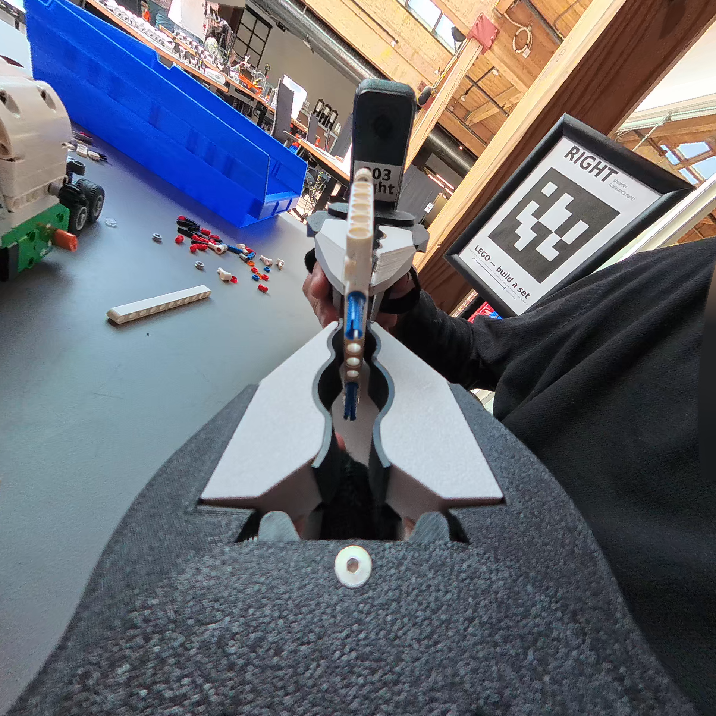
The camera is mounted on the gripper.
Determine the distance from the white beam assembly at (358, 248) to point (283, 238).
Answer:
44.9 cm
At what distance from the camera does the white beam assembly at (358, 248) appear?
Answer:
8.9 cm
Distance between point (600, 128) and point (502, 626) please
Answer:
93.0 cm
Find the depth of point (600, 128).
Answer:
63.4 cm
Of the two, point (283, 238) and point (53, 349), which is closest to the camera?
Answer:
point (53, 349)
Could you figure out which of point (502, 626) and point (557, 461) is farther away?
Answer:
point (557, 461)
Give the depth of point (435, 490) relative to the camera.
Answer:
6.5 cm
